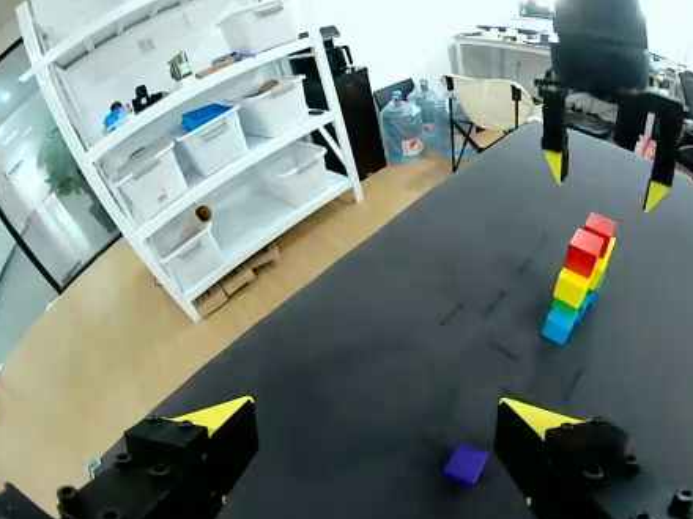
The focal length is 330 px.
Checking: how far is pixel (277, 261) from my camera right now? 1695 millimetres.
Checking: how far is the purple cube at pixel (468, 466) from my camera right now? 219 millimetres.
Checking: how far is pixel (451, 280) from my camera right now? 405 millimetres.
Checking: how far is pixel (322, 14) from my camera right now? 1714 millimetres.
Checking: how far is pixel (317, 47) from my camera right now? 1296 millimetres.
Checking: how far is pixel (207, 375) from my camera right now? 387 millimetres.
